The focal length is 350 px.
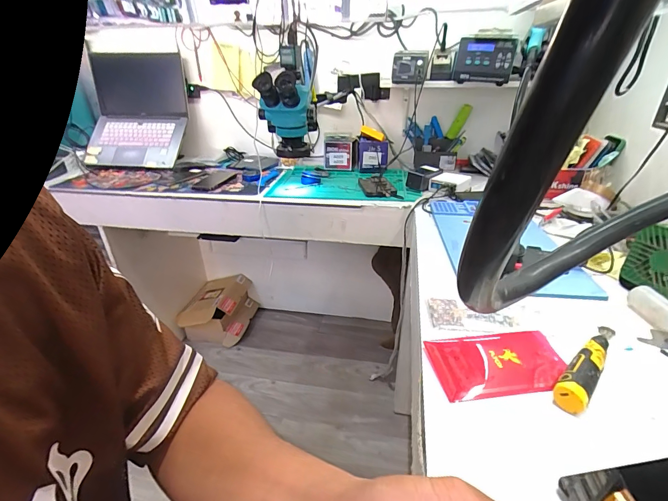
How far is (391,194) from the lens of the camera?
968 mm

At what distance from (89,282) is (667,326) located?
0.65m

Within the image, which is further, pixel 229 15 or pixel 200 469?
pixel 229 15

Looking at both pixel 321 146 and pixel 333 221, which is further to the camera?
pixel 321 146

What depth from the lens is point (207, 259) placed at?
62.12 inches

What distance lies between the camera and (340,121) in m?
1.18

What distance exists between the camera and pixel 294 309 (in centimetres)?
172.3

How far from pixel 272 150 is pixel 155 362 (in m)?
1.04

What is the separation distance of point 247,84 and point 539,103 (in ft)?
3.71

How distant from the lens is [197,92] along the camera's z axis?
116.1cm

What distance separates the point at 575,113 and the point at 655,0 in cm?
2.5

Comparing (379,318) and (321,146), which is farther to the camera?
(379,318)

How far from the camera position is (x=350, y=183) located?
104.8 cm

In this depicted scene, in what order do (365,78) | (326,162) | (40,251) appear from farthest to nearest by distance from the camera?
(326,162), (365,78), (40,251)

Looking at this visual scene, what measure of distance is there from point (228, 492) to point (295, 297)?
1.46 metres

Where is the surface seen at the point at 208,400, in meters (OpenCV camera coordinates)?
(-0.112, 0.134, 0.312)

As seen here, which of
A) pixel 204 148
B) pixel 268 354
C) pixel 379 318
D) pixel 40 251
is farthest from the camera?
pixel 379 318

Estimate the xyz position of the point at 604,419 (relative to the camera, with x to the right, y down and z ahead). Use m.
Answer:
(0.285, 0.178, 0.367)

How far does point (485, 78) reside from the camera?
3.059 ft

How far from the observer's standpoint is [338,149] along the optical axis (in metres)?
1.08

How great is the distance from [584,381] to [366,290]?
1283 mm

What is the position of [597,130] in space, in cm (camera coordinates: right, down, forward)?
(69.4, -31.8, 91.8)

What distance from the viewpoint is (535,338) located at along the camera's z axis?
457 millimetres
